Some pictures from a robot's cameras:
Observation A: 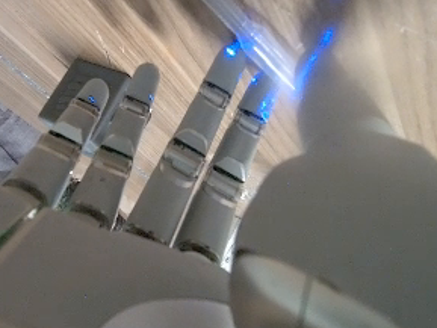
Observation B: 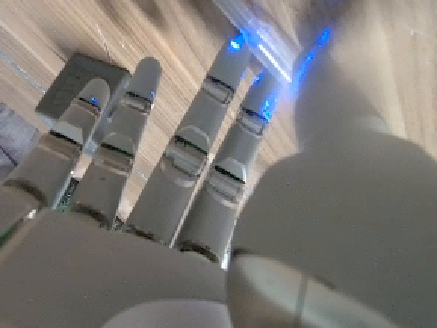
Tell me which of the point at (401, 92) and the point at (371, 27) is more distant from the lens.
the point at (401, 92)
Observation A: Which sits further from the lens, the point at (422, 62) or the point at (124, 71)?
the point at (124, 71)
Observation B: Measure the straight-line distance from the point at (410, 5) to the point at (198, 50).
0.096 m
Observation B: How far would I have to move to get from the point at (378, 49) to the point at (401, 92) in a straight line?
0.023 m
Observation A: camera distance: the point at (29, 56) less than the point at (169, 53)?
no
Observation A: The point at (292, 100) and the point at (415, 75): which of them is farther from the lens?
the point at (292, 100)
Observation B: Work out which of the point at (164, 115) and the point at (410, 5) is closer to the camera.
the point at (410, 5)
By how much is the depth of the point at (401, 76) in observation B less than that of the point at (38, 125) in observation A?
0.448 m
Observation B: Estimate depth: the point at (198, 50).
0.178 m
